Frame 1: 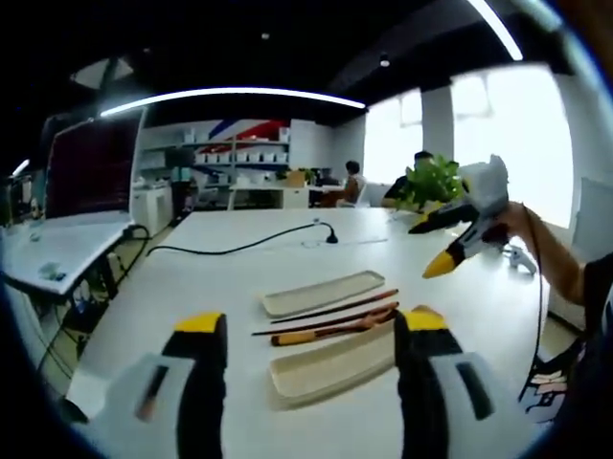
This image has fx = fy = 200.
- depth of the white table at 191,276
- Roughly 33.8 centimeters.
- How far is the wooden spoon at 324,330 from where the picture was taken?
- Roughly 23.1 centimeters.
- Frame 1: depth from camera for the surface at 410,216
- Somewhere near 110.8 centimeters.
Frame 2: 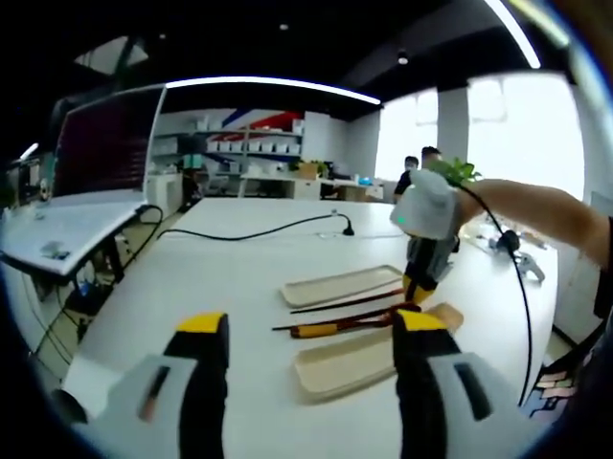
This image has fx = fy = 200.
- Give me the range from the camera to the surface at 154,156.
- Around 347.2 centimeters.
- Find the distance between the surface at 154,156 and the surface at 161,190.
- Estimated: 215.0 centimeters.
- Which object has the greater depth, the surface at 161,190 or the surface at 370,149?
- It's the surface at 370,149.
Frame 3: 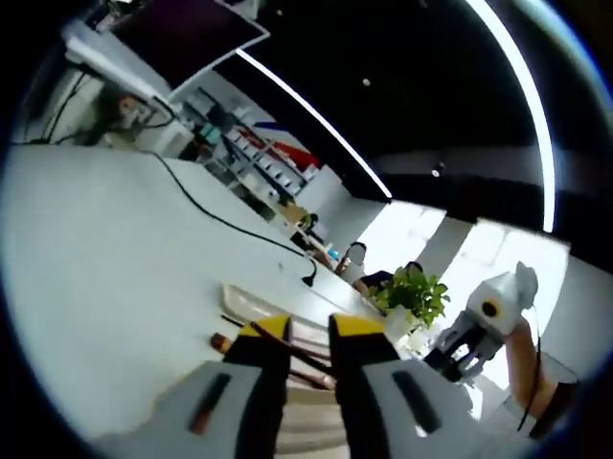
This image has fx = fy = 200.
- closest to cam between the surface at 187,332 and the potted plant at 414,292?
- The surface at 187,332 is nearer the lens.
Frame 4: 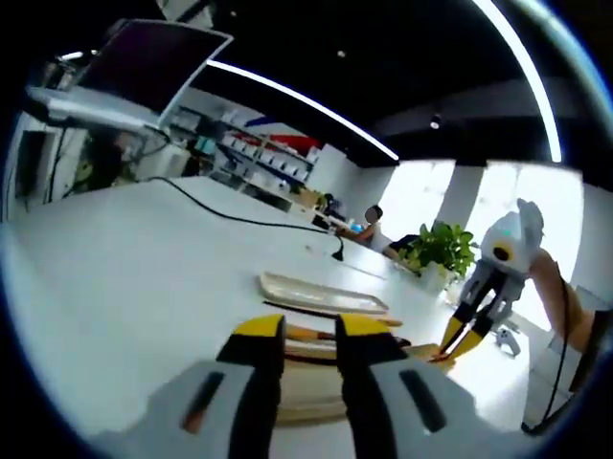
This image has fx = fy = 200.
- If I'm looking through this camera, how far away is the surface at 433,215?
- 274.6 centimeters or so.
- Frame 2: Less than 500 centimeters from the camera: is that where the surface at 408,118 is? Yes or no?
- yes
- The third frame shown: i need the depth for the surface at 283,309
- The surface at 283,309 sits about 27.5 centimeters away.
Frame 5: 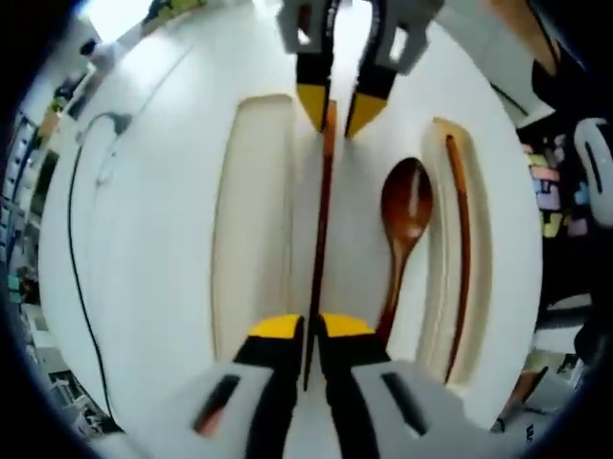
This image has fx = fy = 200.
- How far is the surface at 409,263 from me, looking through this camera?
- It's 12.4 centimeters away.
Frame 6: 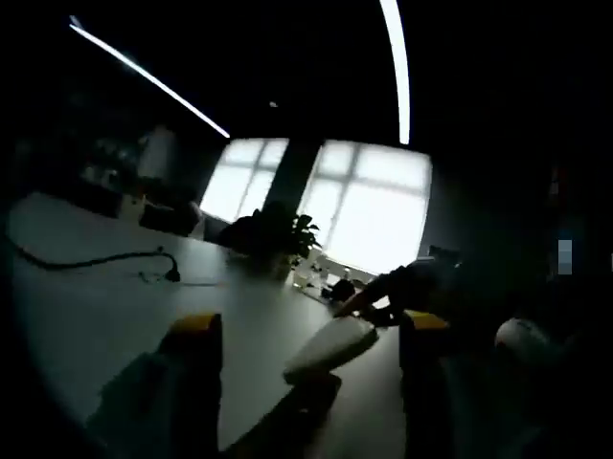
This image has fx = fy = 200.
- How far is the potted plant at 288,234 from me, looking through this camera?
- 102.3 centimeters.
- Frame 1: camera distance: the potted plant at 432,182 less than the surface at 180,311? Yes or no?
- no
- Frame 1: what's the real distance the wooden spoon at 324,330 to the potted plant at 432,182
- It comes to 90.4 centimeters.
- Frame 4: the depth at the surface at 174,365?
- 7.2 centimeters.
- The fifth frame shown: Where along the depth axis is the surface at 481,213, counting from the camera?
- Its depth is about 12.2 centimeters.
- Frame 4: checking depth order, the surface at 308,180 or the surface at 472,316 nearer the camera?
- The surface at 472,316 sits closer.
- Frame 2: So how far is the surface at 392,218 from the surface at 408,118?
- About 372.9 centimeters apart.
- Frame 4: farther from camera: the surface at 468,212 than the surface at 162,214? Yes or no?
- yes
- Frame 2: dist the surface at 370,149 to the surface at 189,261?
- About 454.5 centimeters apart.
